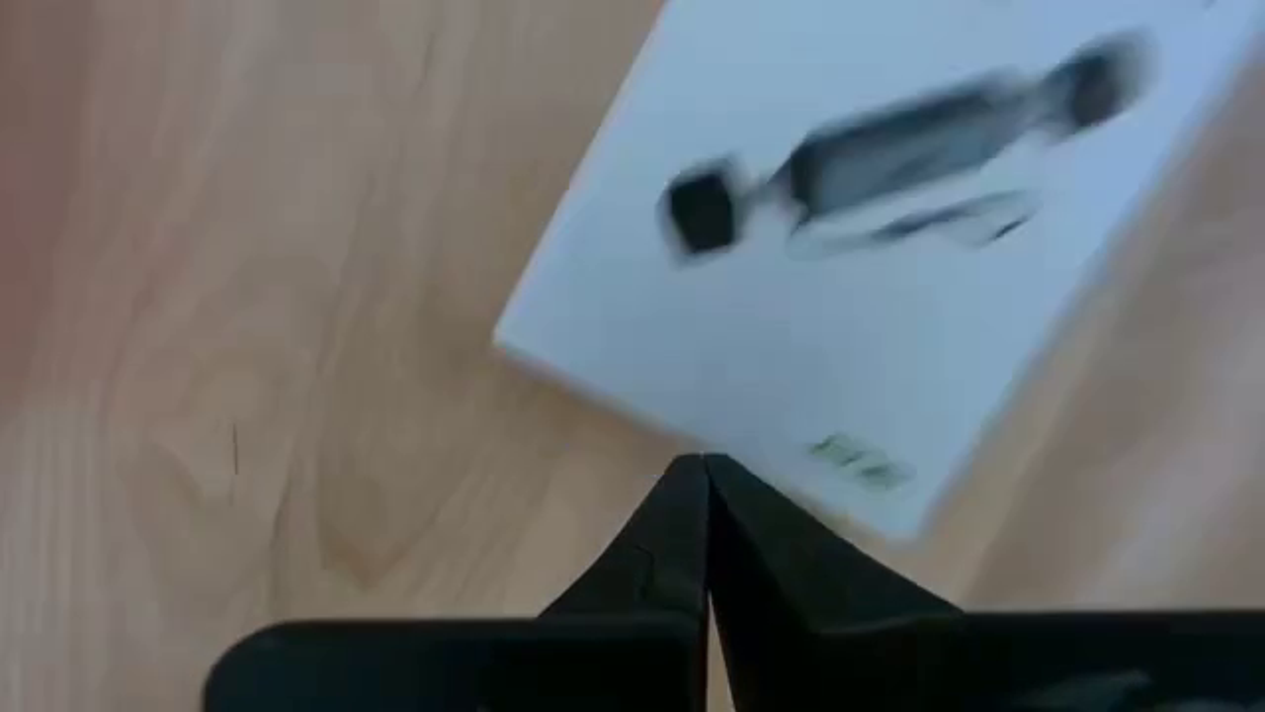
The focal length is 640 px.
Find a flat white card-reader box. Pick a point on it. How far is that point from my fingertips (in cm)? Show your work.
Where the fingertips would meet: pixel (697, 475), depth ≈ 11.0 cm
Flat white card-reader box: pixel (868, 258), depth ≈ 10.3 cm
Forward = object depth − fingertip depth = 10.3 − 11.0 = -0.7 cm
Right of the fingertips ≈ 2.7 cm
Down from the fingertips ≈ -3.6 cm
Total distance = √(forward² + right² + down²) = √((-0.7)² + 2.7² + (-3.6)²) = 4.6 cm
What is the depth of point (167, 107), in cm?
10.5
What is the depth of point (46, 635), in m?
0.127
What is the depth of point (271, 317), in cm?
11.4
